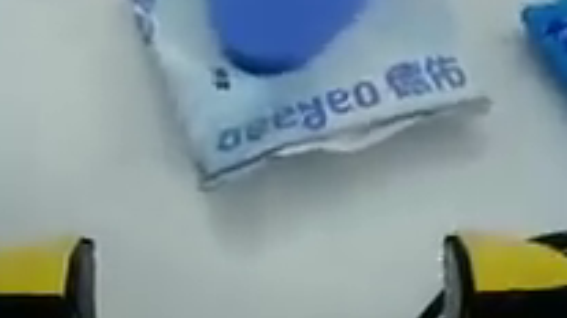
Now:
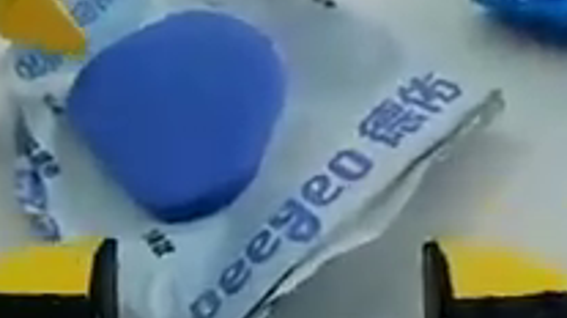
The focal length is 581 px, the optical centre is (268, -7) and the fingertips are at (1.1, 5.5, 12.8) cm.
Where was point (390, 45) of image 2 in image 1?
[442, 20]
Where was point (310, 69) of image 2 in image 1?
[382, 7]
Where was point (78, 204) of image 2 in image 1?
[176, 19]
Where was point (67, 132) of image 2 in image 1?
out of view
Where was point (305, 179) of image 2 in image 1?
[334, 87]
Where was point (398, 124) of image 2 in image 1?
[411, 83]
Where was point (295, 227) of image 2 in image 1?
[310, 117]
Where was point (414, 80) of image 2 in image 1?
[441, 58]
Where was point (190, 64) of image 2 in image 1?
out of view
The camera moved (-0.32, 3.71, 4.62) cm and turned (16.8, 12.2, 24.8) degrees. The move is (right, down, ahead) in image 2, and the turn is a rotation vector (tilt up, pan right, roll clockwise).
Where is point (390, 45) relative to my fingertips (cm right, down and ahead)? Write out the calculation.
In image 1: (442, 20)
Lens distortion: small
Without the rotation = (442, 20) rotated by (-16.8, -12.2, -24.8) degrees = (352, 137)
Shift in y = 137 - 45 = 92 px
Pixels from centre = 137 - (-7) = 144 px
Depth = (focal length * move down - pixels from centre * move ahead) / shift = (581 * 3.71 - 144 * 4.62) / 92 = (2155.51 - 665.28) / 92 = 1490.23 / 92 = 16.2 cm
Right of the camera = (x - centre x) * depth / focal length = (390 - 268) * 16.2 / 581 = 3.4 cm
Down from the camera = (y - centre y) * depth / focal length = (45 - (-7)) * 16.2 / 581 = 1.4 cm
Offset = (right, down, depth) - fingertips = (3.4, 1.4, 16.2) - (1.1, 5.5, 12.8) = (2.3, -4.1, 3.4) cm
Would the fingertips close on that exact spot? no
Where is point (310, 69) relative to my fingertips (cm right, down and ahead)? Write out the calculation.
In image 1: (382, 7)
Lens distortion: small
Without the rotation = (382, 7) rotated by (-16.8, -12.2, -24.8) degrees = (294, 152)
Shift in y = 152 - 69 = 83 px
Pixels from centre = 152 - (-7) = 159 px
Depth = (focal length * move down - pixels from centre * move ahead) / shift = (581 * 3.71 - 159 * 4.62) / 83 = (2155.51 - 734.58) / 83 = 1420.93 / 83 = 17.1 cm
Right of the camera = (x - centre x) * depth / focal length = (310 - 268) * 17.1 / 581 = 1.2 cm
Down from the camera = (y - centre y) * depth / focal length = (69 - (-7)) * 17.1 / 581 = 2.2 cm
Offset = (right, down, depth) - fingertips = (1.2, 2.2, 17.1) - (1.1, 5.5, 12.8) = (0.1, -3.3, 4.3) cm
Would the fingertips close on that exact spot? no
